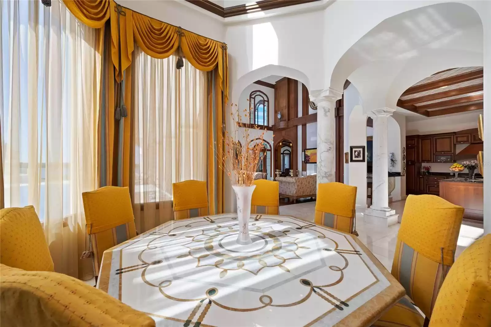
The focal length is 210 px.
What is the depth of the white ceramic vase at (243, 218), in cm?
132.6
